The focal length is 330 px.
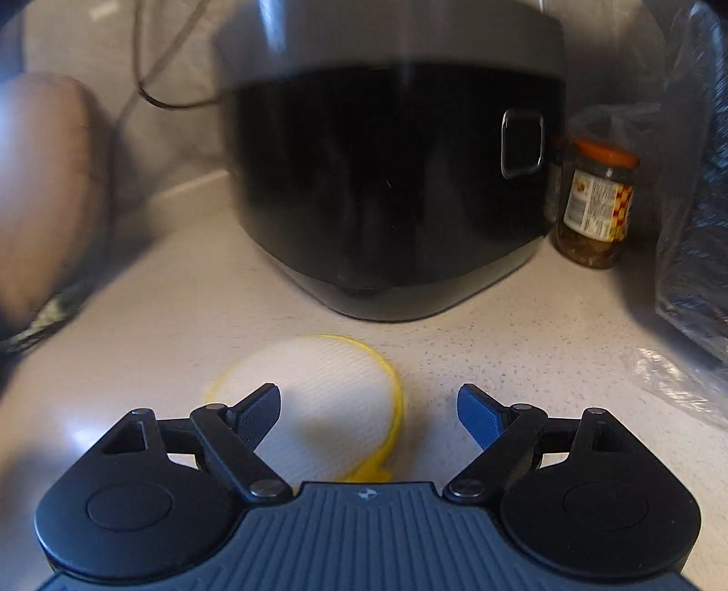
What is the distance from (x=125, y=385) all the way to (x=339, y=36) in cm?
28.5

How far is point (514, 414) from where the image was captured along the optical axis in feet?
0.297

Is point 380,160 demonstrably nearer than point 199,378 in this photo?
Yes

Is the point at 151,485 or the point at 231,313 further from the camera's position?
the point at 231,313

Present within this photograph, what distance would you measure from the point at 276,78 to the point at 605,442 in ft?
0.781

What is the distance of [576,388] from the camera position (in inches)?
7.49

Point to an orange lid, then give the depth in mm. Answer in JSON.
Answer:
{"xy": [606, 153], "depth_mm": 225}

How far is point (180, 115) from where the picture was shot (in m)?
0.362

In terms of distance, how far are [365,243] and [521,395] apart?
13.7 cm

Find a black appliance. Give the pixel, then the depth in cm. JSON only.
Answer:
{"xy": [391, 182], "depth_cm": 18.4}

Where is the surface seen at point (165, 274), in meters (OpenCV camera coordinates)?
(-0.229, -0.044, 0.346)

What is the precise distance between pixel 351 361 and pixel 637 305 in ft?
0.845

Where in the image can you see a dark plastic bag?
[692,205]

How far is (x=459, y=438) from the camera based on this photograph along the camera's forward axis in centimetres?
17.8

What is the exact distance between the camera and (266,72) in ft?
0.573

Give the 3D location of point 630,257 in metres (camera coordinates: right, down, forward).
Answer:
(0.286, -0.059, 0.283)

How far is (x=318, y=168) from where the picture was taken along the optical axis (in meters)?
0.197

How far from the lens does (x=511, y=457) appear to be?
65 millimetres

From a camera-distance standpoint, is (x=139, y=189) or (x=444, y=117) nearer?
(x=444, y=117)

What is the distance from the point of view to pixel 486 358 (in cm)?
22.0
